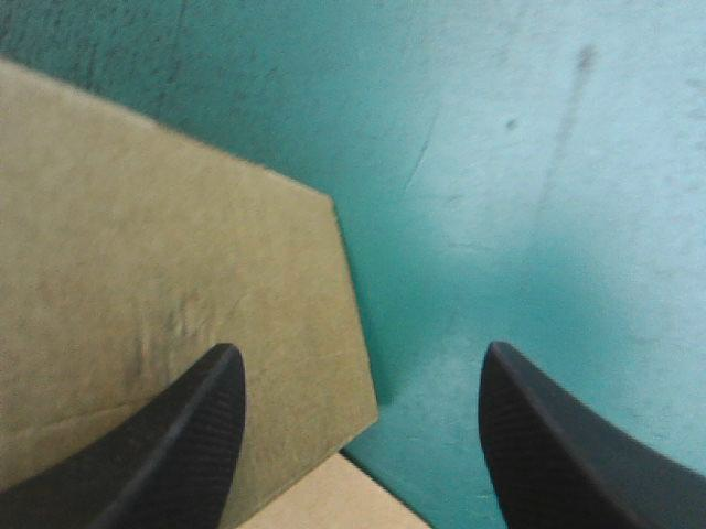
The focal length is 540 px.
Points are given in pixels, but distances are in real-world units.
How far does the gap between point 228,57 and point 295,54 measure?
3.6cm

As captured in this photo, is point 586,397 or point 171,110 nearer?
point 586,397

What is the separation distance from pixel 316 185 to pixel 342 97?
43 mm

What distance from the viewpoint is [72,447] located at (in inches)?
3.78

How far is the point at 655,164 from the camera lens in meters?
0.212

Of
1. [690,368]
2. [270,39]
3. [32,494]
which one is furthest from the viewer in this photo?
[270,39]

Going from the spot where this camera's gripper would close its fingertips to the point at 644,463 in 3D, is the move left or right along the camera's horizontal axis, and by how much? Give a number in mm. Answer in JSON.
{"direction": "right", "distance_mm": 38}

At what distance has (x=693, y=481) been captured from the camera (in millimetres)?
70

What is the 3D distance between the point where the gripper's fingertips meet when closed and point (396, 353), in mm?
127

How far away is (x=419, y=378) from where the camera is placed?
243mm

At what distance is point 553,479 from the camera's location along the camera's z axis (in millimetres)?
82

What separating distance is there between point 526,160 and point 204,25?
173 millimetres

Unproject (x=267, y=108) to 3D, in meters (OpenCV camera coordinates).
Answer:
(-0.041, -0.064, 0.268)

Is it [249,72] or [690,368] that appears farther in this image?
[249,72]

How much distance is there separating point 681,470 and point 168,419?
0.074 metres

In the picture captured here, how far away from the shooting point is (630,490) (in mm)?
67

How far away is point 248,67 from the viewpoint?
27.1 centimetres

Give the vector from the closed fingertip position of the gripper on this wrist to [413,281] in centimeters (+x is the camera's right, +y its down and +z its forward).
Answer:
(2.6, -1.3, 12.2)

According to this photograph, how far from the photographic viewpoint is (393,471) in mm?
247

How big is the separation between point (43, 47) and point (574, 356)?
12.60 inches

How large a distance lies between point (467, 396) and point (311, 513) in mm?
95

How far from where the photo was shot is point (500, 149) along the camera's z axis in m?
0.231

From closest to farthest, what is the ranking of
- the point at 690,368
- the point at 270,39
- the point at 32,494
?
1. the point at 32,494
2. the point at 690,368
3. the point at 270,39

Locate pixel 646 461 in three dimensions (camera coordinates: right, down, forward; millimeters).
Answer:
(40, 30, 75)

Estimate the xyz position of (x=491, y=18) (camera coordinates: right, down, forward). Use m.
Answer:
(0.059, -0.094, 0.232)

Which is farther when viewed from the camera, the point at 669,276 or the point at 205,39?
the point at 205,39

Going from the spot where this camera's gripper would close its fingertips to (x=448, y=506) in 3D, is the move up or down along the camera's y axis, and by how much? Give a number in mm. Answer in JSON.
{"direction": "down", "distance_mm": 84}
